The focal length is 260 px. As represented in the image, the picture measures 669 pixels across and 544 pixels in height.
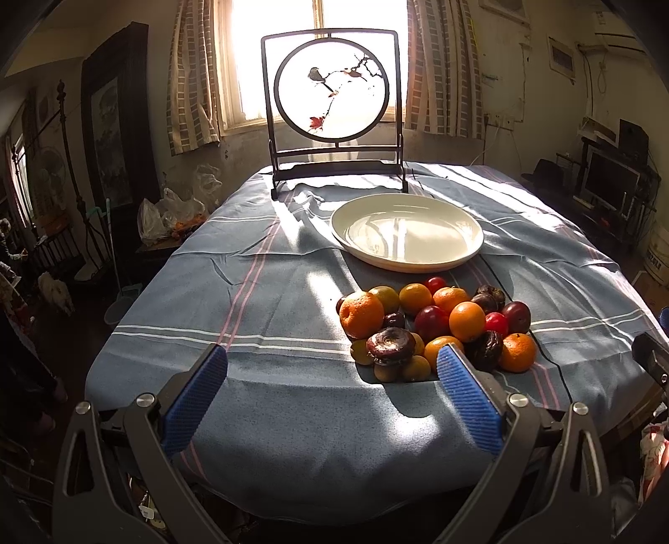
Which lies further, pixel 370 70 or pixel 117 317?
pixel 117 317

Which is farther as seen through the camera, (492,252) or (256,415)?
(492,252)

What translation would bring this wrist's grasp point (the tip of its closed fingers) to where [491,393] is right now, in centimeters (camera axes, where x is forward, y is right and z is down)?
(-6.2, 5.4, 0.5)

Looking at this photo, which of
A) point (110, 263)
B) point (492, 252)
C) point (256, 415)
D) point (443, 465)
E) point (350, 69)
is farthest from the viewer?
point (110, 263)

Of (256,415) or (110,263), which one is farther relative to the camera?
(110,263)

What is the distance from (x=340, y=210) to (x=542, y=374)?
15.63 inches

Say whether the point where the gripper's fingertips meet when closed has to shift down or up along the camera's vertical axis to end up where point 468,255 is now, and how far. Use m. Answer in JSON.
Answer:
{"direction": "up", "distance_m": 0.061}

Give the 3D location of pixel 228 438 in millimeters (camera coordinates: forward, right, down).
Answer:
(164, -83, 131)

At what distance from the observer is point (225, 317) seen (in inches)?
11.53

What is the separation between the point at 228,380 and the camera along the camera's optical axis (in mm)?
207

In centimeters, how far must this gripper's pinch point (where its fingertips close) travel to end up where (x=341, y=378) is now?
11.0

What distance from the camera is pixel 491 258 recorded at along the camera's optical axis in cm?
35.6

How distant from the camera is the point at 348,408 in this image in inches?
7.21

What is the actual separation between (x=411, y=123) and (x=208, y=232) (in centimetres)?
108.2

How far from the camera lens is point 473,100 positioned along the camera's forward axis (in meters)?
0.894

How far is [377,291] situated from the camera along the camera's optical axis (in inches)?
10.63

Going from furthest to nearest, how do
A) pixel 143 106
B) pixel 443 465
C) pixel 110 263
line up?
1. pixel 110 263
2. pixel 143 106
3. pixel 443 465

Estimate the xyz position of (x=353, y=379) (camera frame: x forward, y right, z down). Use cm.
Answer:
(22.1, 1.9, 9.5)

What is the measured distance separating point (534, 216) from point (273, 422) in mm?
684

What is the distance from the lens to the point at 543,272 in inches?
12.42

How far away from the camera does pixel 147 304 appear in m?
0.304

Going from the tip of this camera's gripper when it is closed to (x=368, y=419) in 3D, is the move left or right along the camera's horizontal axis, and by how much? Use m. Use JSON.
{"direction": "right", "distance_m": 0.029}

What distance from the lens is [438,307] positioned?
24.6 centimetres

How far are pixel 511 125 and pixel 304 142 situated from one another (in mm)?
1228

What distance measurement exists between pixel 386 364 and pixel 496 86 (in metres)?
1.610

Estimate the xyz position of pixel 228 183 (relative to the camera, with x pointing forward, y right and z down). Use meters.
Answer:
(1.362, -0.613, -0.540)

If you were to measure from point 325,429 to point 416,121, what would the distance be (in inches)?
51.10
